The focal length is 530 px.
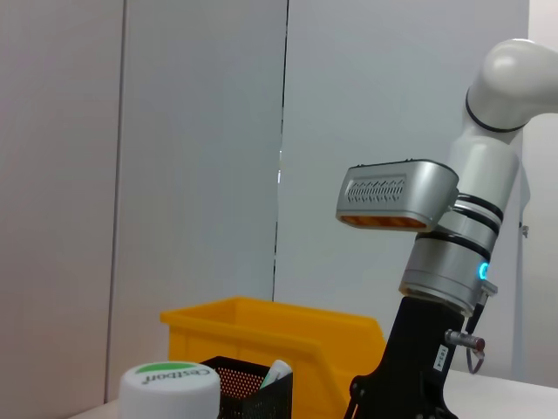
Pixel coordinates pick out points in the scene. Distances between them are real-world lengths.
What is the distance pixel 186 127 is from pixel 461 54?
1.532 ft

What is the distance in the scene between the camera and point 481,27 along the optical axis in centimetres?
85.7

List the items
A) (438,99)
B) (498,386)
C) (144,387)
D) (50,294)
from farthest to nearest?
(438,99)
(498,386)
(50,294)
(144,387)

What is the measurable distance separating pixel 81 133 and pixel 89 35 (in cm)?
10.8

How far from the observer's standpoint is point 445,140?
34.55 inches

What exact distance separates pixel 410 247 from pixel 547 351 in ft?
4.500

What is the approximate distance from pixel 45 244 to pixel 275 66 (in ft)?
1.847

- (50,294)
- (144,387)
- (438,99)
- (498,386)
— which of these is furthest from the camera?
(438,99)

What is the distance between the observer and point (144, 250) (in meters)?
0.670

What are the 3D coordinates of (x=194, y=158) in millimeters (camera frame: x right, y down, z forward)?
(-111, -76, 756)

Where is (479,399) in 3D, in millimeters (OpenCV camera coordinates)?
(272, 247, 705)

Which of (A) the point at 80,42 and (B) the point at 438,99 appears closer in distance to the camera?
(A) the point at 80,42

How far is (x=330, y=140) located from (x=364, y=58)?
152 millimetres

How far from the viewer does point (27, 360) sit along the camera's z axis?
52.9 cm

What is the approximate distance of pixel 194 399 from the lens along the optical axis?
0.540 ft

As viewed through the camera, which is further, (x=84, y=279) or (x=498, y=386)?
(x=498, y=386)

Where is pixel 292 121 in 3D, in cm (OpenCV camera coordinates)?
(3.6, -16.7, 98.3)

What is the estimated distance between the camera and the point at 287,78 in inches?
38.97

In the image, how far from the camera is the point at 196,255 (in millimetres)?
767

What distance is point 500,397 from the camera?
28.05 inches

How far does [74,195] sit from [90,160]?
0.148ft

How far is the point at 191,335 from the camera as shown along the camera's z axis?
0.527 meters

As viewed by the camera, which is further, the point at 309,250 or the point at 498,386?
the point at 309,250
